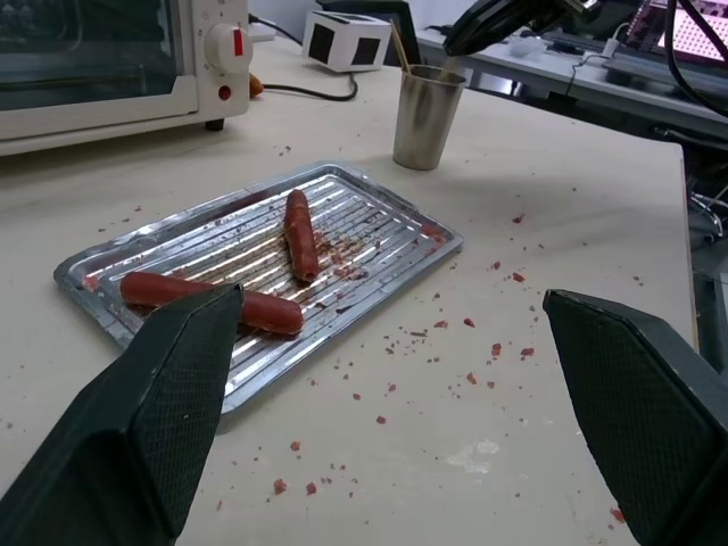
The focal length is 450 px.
**Question:** How far into the scene is the point at (436,424), counting from the camera? No need to be exact.
**Answer:** 0.20 m

**Question:** Is the point at (662,430) nearer the camera than the point at (347,201) is?
**Answer:** Yes

**Question:** Based on this photo, what's the distance between the point at (379,163) and the point at (347,201)? No need to be exact.
**Answer:** 0.11 m

**Question:** What distance is the point at (465,216) from the camera at? No need to be exact.
**Answer:** 0.37 m

